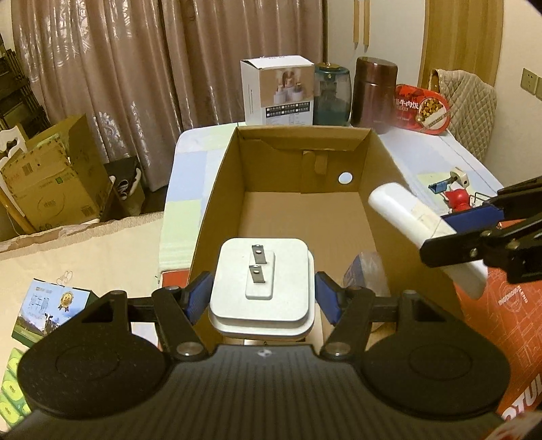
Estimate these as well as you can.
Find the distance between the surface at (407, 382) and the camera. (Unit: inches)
1.6 inches
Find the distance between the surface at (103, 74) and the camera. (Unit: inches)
42.0 inches
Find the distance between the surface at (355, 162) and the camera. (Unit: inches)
15.3 inches
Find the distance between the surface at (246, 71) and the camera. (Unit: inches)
19.9 inches
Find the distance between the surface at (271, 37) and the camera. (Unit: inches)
44.5 inches
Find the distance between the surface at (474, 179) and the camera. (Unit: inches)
17.8 inches
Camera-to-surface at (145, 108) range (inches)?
51.2 inches
